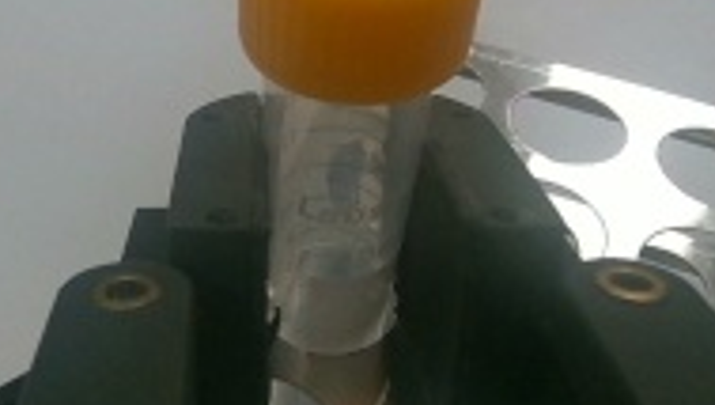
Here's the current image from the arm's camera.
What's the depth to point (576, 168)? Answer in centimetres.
About 23.1 centimetres.
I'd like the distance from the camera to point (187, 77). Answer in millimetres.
About 251 millimetres.
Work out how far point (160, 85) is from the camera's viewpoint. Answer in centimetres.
About 24.7 centimetres.
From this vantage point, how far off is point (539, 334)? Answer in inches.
About 3.1 inches.
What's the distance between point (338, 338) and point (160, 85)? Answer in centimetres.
About 17.4 centimetres.
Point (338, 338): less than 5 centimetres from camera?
No.
